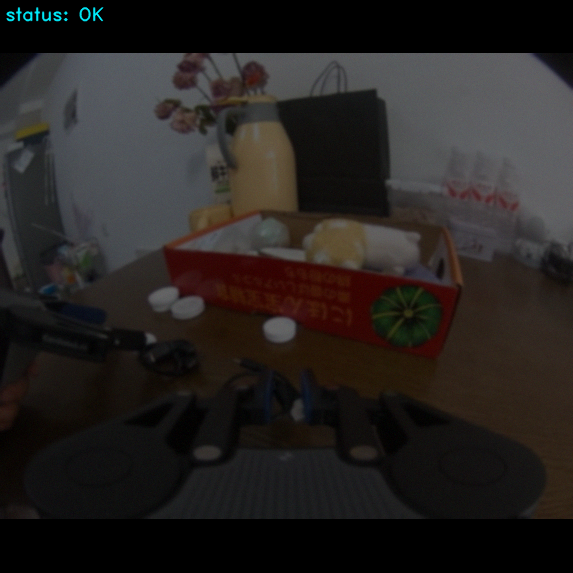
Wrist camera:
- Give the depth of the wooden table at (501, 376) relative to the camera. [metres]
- 0.174 m
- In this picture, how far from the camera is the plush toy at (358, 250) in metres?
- 0.238 m
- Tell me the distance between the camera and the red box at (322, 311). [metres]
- 0.237 m
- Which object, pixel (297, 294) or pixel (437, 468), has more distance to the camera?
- pixel (297, 294)
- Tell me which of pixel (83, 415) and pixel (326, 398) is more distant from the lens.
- pixel (83, 415)
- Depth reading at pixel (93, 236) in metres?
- 1.486 m
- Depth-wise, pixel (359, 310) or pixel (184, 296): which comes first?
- pixel (359, 310)
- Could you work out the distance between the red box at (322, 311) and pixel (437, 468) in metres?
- 0.195 m
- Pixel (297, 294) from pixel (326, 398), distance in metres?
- 0.152 m
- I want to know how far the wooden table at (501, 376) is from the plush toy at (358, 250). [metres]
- 0.180 m
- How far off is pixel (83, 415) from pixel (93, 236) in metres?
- 1.904 m
